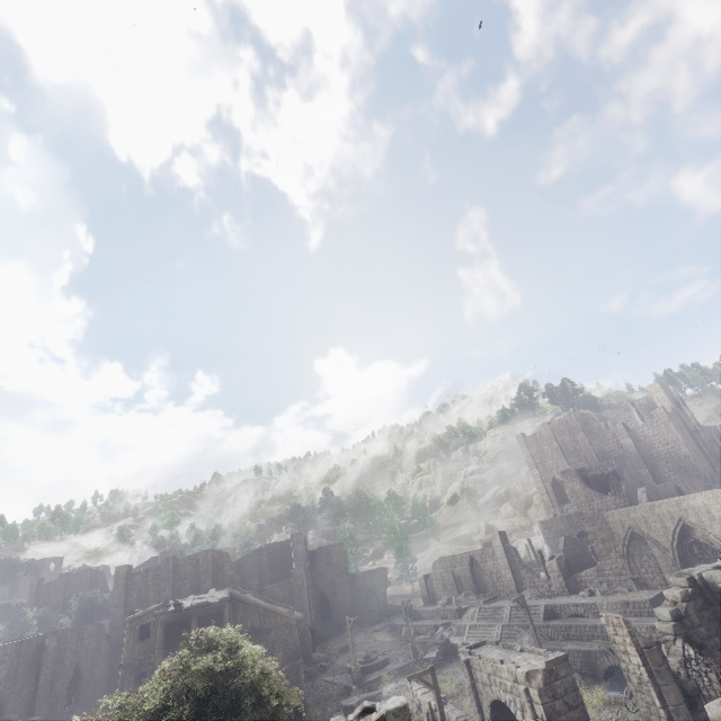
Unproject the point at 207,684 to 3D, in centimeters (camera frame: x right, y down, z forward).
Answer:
(-591, 1254, 1396)

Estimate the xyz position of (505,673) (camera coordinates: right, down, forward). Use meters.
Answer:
(6.66, 14.39, 16.59)

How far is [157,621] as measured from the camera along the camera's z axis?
2673 cm

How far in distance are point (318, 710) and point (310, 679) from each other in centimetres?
847

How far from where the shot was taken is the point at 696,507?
2606 centimetres

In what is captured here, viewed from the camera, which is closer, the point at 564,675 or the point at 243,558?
the point at 564,675

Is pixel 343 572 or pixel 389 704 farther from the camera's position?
pixel 343 572

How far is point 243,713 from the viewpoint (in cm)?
1366

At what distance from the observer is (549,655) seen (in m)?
16.5

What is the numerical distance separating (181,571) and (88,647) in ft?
30.6

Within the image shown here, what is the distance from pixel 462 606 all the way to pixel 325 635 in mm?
19983

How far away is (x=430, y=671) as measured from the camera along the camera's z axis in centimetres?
1848

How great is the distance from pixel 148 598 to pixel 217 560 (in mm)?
7810

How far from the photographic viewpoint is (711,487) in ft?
132

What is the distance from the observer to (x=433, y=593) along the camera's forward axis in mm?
46969

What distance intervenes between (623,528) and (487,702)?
2069 cm

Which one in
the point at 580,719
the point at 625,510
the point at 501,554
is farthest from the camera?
the point at 501,554

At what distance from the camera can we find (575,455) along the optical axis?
2093 inches

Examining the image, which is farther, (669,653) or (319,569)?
(319,569)

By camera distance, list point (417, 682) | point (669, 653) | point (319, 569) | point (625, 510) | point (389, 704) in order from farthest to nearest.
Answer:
point (319, 569)
point (625, 510)
point (417, 682)
point (669, 653)
point (389, 704)

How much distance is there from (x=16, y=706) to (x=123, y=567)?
14.6 meters

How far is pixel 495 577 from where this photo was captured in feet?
131

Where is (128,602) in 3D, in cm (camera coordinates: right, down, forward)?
(-2535, 2646, 3947)
